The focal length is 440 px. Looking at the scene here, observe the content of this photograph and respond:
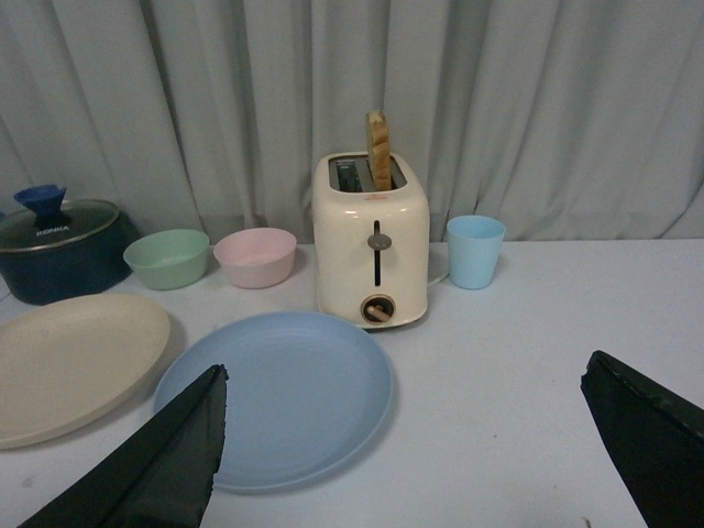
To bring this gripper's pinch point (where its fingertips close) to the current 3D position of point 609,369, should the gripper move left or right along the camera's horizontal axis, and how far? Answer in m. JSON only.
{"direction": "right", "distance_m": 0.046}

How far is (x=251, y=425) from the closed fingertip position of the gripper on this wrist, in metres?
0.345

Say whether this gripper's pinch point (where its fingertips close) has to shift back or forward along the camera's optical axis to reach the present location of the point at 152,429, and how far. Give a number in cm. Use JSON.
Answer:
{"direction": "back", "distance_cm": 2.4}

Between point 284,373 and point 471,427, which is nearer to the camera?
point 471,427

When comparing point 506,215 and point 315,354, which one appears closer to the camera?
point 315,354

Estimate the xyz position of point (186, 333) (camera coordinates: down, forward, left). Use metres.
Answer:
(0.079, 0.534, 0.203)

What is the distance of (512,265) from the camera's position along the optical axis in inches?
25.86

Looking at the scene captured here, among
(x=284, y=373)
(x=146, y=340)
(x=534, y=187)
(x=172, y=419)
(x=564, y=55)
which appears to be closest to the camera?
(x=172, y=419)

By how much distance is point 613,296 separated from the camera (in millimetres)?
582

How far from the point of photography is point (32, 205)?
0.575 meters

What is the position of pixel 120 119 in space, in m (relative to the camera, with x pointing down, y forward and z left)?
(-0.204, 0.591, 0.316)

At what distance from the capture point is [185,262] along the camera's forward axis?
604 millimetres

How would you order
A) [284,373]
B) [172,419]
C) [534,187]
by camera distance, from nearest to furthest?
[172,419] → [284,373] → [534,187]

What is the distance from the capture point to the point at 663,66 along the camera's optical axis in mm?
557

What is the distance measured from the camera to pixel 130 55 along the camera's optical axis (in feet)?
1.791

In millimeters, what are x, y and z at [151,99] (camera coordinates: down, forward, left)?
(-227, 580, 268)

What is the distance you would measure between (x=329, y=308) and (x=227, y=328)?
11.9 cm

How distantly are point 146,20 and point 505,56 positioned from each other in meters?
0.452

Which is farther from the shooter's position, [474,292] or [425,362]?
[474,292]

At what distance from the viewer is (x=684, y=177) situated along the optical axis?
64.9cm

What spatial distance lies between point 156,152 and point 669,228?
804 millimetres

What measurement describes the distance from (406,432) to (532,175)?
17.28 inches

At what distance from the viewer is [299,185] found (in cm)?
65.2

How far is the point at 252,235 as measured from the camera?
0.671 meters

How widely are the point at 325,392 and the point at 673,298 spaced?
0.479 meters

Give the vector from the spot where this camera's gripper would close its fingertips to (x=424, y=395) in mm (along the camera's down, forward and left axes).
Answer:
(104, 338, -64)

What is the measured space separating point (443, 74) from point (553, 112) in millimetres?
163
